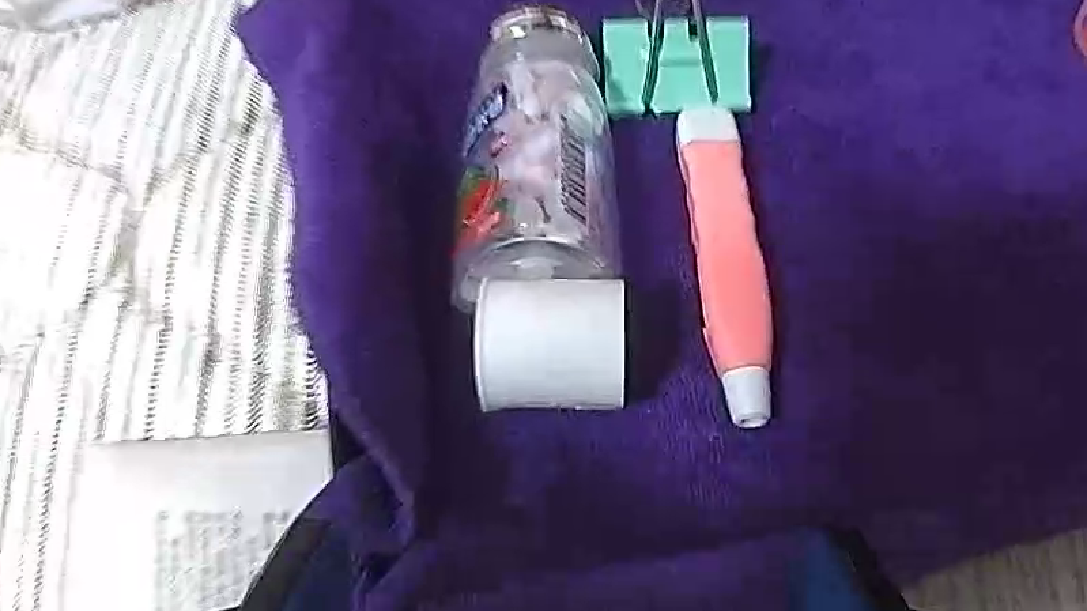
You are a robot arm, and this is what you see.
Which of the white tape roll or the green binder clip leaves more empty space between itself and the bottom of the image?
the green binder clip
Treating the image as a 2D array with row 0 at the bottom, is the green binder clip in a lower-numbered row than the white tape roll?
no
